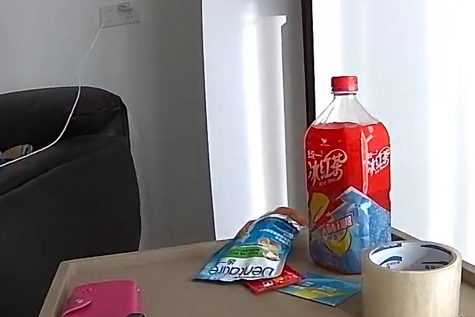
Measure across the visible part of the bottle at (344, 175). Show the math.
Real size ≈ 9.2 cm
Opposite edges: (306, 175), (391, 175)
Size in pixels = 391 - 306 = 85 px
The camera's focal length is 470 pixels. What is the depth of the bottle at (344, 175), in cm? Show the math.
Distance = focal length · real size / size in pixels = 470 · 9.2 / 85 = 50.9 cm
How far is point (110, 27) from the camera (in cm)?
156.5
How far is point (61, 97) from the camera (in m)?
1.33
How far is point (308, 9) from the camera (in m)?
0.98
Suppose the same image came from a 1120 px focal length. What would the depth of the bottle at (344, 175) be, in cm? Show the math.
Distance = focal length · real size / size in pixels = 1120 · 9.2 / 85 = 121.2 cm
